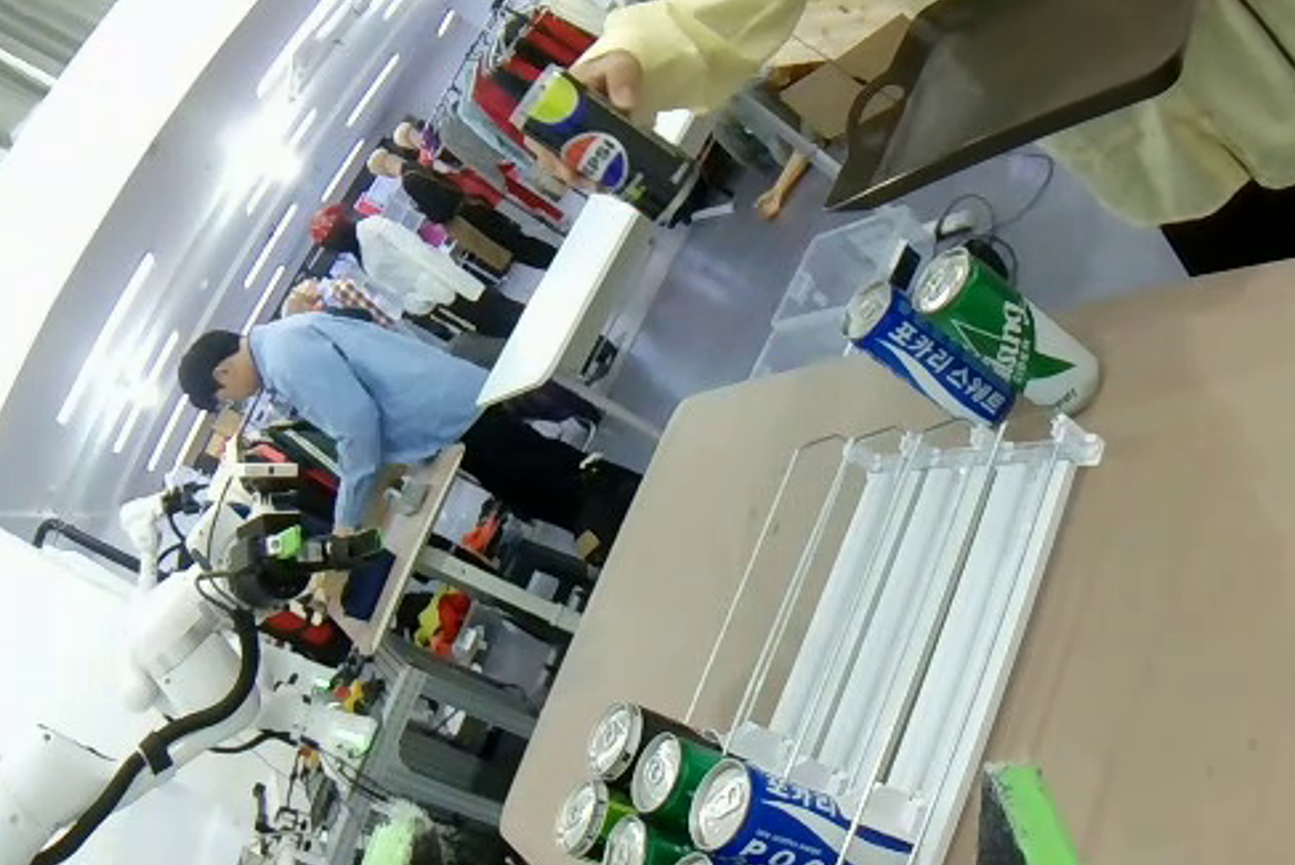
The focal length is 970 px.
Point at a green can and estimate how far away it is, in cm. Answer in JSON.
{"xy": [639, 858], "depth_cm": 55.3}
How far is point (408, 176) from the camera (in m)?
3.87
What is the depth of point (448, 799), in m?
2.59
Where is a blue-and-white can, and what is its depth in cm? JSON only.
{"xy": [881, 326], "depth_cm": 63.8}
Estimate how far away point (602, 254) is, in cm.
206.5
